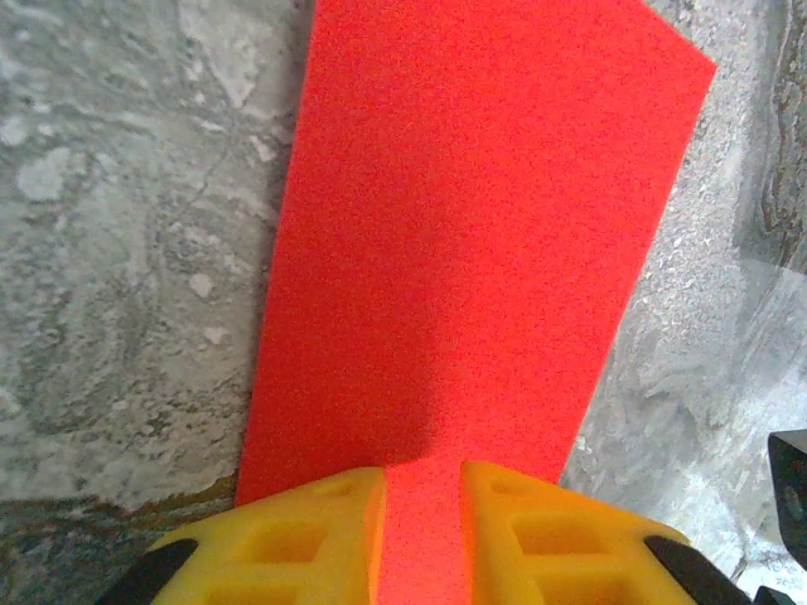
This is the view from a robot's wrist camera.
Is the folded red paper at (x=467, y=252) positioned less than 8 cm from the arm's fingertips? Yes
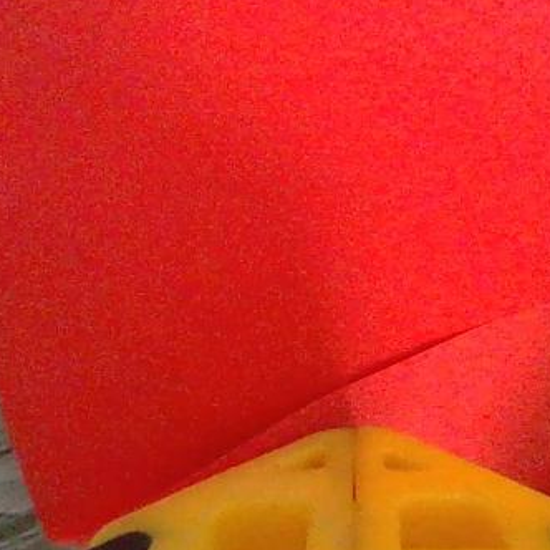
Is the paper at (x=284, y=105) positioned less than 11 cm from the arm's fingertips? Yes
